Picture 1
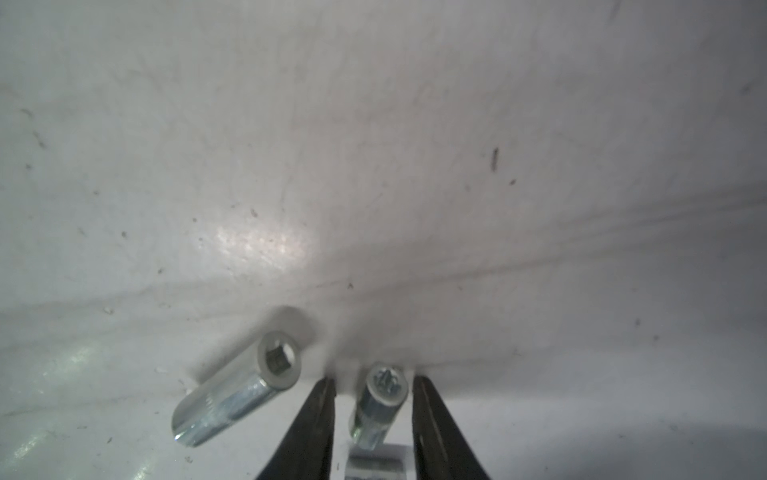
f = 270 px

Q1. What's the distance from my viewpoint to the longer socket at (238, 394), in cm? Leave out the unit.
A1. 7.8

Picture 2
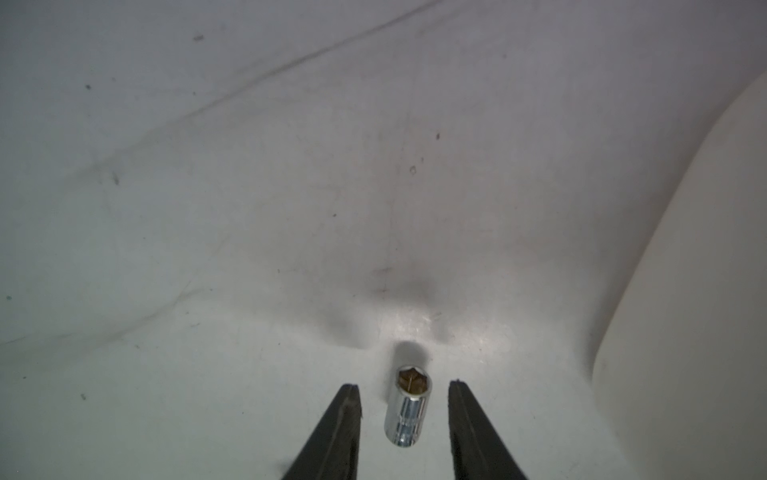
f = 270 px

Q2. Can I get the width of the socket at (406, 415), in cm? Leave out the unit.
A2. 1.6

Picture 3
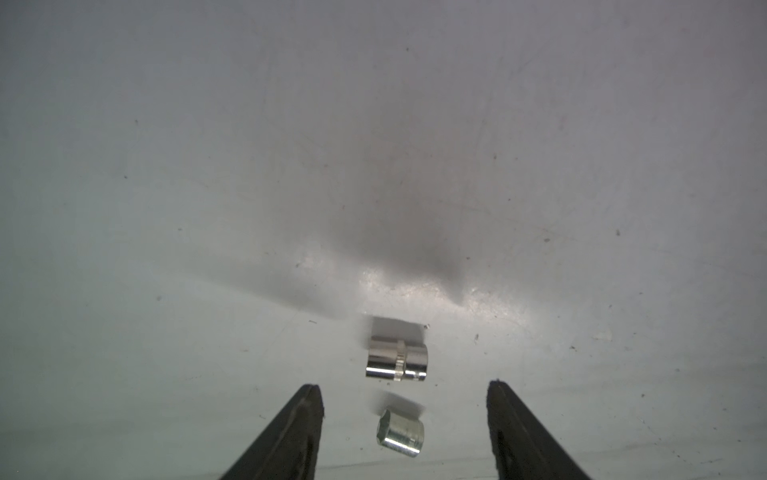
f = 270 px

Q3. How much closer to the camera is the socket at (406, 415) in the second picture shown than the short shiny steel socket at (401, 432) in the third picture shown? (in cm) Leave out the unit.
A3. 2.8

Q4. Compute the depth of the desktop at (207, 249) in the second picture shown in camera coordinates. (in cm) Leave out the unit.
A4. 9.5

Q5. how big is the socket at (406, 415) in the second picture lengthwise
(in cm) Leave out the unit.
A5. 3.1

